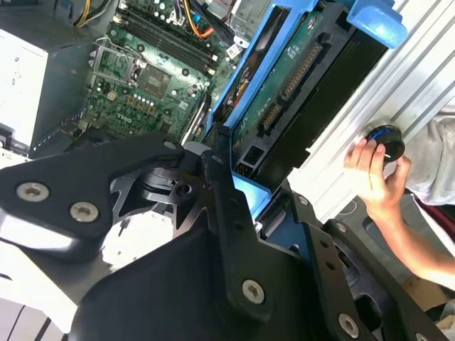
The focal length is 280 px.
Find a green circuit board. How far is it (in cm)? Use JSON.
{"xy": [261, 108], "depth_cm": 12.7}
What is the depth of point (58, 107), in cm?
38.7
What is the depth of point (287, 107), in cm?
11.7
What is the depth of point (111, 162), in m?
0.09
